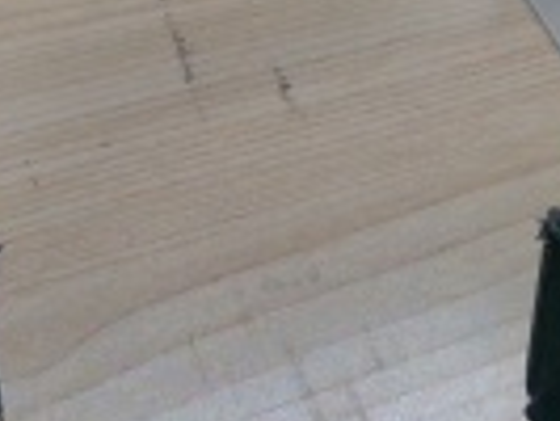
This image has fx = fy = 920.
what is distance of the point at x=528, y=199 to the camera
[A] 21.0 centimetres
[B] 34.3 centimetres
[A]
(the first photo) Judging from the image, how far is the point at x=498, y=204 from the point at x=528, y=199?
0.7 centimetres.
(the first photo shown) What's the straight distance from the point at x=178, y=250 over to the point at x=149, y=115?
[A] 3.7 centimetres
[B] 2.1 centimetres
[A]
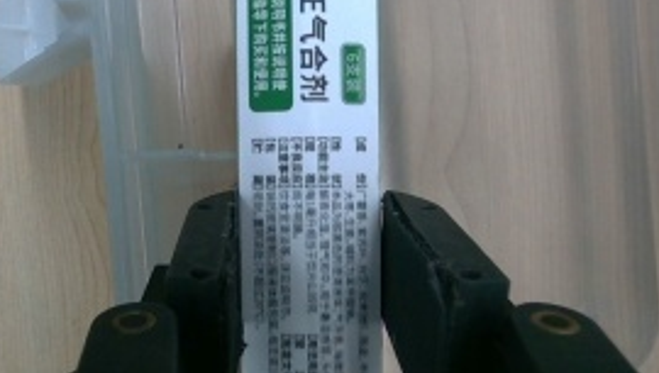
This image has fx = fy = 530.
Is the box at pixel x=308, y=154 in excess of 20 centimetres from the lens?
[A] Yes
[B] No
[B]
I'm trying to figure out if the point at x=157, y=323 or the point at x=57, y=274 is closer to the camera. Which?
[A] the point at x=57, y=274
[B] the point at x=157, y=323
[B]
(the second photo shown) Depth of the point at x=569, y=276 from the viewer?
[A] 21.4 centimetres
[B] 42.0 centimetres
[A]
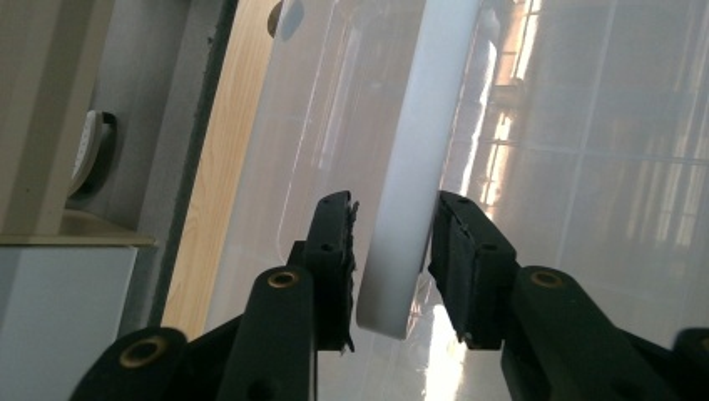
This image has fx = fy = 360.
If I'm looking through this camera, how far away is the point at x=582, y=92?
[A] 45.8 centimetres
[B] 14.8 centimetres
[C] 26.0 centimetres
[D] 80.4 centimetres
[C]
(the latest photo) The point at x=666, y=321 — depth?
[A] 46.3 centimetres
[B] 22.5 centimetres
[B]
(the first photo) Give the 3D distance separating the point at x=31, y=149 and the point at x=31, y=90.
1.7 centimetres.
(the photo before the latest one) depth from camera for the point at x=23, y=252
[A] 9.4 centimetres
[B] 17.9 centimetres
[B]
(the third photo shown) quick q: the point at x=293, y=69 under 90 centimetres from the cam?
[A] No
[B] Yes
[B]
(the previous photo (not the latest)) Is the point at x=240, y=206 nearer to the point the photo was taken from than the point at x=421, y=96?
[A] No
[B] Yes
[B]
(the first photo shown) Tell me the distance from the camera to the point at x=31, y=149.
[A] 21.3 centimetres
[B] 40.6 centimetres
[A]
